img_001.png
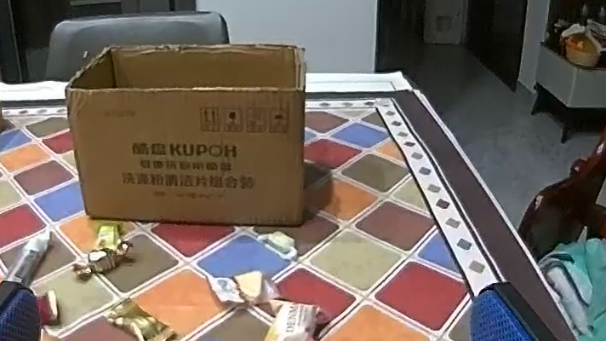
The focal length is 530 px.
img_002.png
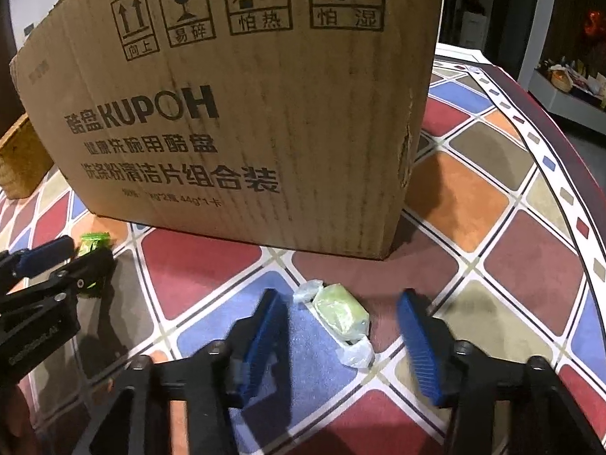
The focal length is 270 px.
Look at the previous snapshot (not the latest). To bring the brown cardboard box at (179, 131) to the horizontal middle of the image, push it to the right.
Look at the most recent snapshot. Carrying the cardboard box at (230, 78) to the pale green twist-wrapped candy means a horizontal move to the right in the frame.
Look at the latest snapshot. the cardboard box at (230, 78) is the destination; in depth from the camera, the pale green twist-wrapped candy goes closer
